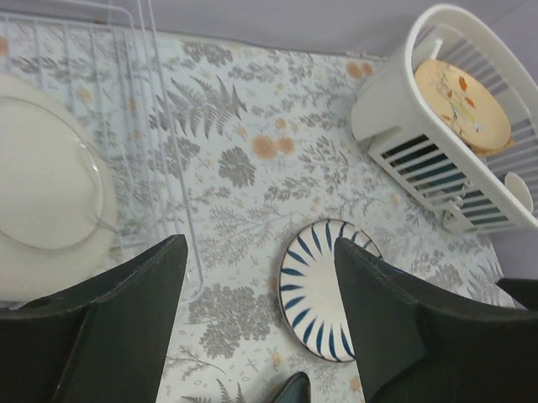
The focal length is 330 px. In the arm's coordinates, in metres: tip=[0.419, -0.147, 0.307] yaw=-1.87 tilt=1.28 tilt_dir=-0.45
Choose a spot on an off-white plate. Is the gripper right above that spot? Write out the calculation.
Off-white plate: pixel (56, 185)
Spot straight below the gripper: (152, 296)
Gap right in the picture ≈ -0.104 m
Gap up in the picture ≈ 0.069 m
Picture right, in the arm's axes = (cos(yaw), sin(yaw)) = (cos(-1.87), sin(-1.87)) = (-0.295, -0.956)
Picture up, in the arm's axes = (-sin(yaw), cos(yaw)) = (0.956, -0.295)
Move = gap right · picture right + gap up · picture up = -0.104 · (-0.295, -0.956) + 0.069 · (0.956, -0.295) = (0.097, 0.079) m
Goal = tip + move = (0.419, -0.147) + (0.097, 0.079) = (0.516, -0.068) m
Length of the move = √(0.097² + 0.079²) = 0.125 m
Lined up (within 0.02 m)? 0.125 ≥ 0.02, so no
